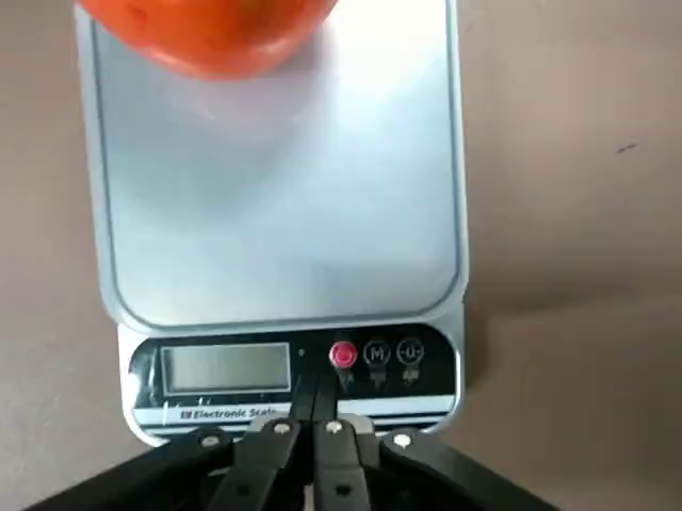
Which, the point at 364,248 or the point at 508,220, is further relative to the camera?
the point at 508,220

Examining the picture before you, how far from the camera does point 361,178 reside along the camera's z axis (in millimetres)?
165

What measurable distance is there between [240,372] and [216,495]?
0.108 metres

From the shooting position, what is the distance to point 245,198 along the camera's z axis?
0.536 ft

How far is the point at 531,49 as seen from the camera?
196mm

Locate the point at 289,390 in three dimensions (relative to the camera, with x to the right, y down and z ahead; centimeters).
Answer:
(-2.4, 5.7, 18.4)

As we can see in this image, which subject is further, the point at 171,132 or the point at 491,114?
the point at 491,114

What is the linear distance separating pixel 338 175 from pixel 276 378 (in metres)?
0.092

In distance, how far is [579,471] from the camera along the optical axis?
20.8cm

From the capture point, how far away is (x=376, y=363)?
0.184 metres

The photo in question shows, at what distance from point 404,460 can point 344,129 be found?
0.121 metres

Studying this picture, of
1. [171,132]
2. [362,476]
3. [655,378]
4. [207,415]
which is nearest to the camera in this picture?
[362,476]

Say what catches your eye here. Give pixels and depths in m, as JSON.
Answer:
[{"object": "silver scale", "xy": [277, 213], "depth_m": 0.165}, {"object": "orange-red tomato", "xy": [214, 32], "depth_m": 0.108}, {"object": "red button", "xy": [343, 356], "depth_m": 0.183}]

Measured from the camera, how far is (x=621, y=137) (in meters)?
0.199

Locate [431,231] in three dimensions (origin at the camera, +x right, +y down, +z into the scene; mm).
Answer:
(36, -12, 167)

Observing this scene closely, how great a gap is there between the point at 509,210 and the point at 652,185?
7.2 centimetres

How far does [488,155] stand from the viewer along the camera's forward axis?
7.79 inches

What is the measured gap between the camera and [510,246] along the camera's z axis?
0.201 metres
